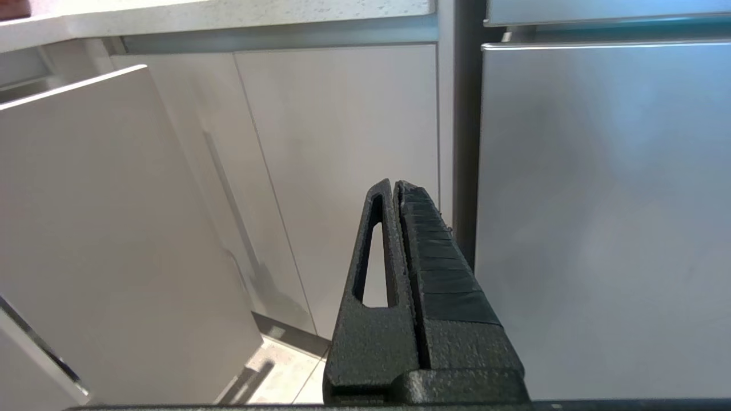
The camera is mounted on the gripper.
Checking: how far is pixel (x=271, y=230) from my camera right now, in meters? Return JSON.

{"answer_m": 0.729}

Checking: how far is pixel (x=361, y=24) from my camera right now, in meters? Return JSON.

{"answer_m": 0.428}

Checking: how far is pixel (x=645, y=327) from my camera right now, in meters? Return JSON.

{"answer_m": 0.375}

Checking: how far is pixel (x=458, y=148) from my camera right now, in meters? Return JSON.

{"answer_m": 0.473}

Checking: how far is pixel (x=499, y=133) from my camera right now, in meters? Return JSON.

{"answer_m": 0.344}

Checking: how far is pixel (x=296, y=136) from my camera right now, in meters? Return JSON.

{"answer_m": 0.565}

